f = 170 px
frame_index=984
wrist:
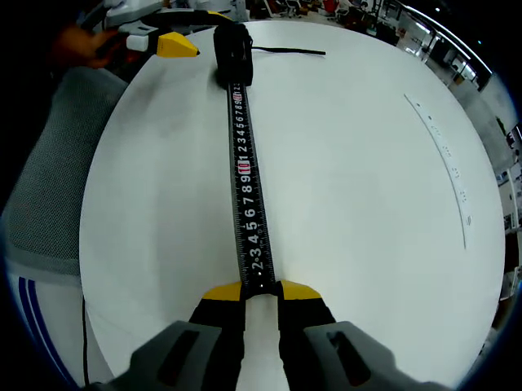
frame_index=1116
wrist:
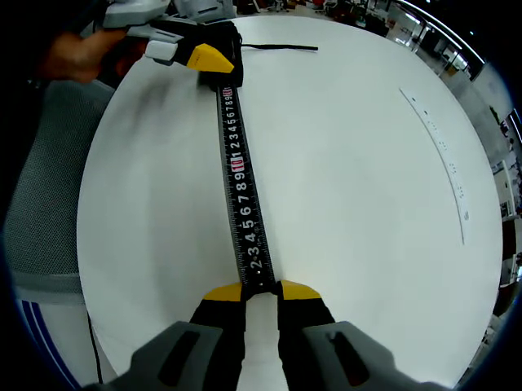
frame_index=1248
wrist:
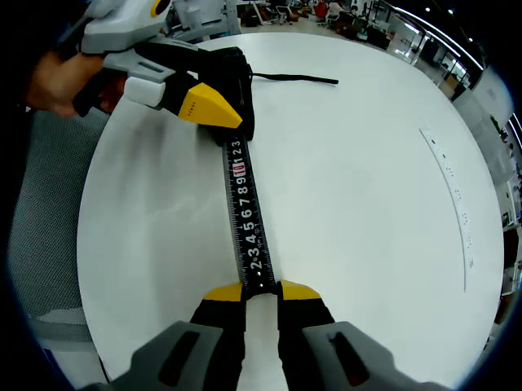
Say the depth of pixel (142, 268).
12.7 centimeters.
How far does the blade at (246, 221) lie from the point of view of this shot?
12.3 centimeters.
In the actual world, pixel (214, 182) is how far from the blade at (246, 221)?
5.5 centimeters.
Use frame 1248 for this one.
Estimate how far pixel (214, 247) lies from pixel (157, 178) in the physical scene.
9.9 centimeters.
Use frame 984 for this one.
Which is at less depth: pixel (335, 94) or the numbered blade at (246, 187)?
The numbered blade at (246, 187).
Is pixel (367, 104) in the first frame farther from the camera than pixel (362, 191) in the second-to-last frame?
Yes.
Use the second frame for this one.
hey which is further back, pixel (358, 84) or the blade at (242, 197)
Pixel (358, 84).
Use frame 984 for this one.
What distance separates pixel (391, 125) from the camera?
16.9 centimeters.
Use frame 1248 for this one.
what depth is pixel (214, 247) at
13.4 centimeters.
